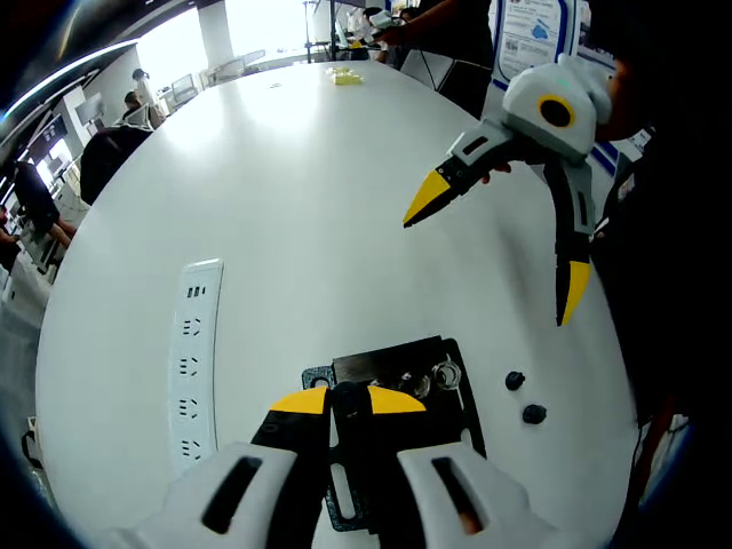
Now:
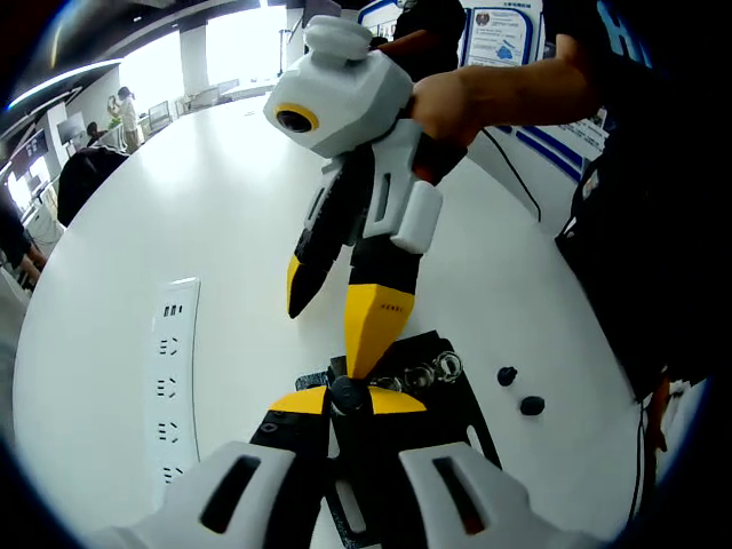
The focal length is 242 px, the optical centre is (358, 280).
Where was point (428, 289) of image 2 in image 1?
[449, 284]
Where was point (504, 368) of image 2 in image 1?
[513, 373]
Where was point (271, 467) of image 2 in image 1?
[273, 467]
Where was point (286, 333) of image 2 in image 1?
[306, 321]
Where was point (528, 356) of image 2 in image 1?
[539, 364]
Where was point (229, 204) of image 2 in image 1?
[254, 181]
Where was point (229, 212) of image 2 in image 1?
[254, 189]
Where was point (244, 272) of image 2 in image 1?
[267, 255]
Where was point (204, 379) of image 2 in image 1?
[224, 360]
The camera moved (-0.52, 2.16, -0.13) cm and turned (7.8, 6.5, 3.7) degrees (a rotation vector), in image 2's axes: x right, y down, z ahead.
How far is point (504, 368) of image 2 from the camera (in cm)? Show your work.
Match in image 1: (513, 373)
Lens distortion: too large to triangulate
Depth ≈ 18.4 cm
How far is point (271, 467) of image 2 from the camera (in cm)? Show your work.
Match in image 1: (273, 467)
Lens distortion: too large to triangulate
Depth ≈ 4.6 cm
